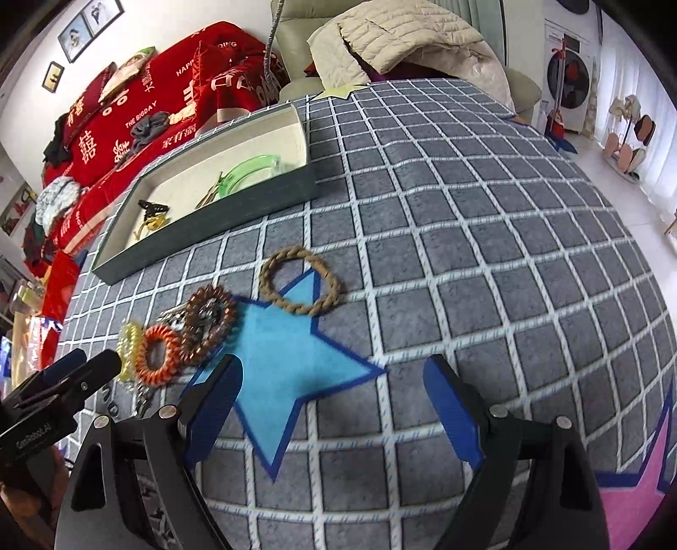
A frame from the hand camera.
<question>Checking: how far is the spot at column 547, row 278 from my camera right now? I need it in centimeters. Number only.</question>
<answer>13.3</answer>
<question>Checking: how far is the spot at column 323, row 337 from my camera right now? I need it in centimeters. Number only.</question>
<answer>15.3</answer>
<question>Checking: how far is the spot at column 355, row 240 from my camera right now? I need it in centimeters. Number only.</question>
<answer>18.5</answer>
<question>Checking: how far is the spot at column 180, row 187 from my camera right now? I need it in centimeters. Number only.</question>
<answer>31.1</answer>
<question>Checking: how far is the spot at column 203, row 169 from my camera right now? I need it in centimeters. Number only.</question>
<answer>32.0</answer>
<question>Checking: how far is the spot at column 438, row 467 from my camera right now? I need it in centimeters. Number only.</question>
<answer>10.0</answer>
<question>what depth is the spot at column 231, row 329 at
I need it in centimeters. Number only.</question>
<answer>17.0</answer>
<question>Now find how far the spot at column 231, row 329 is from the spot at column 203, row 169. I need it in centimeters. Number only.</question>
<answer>27.9</answer>
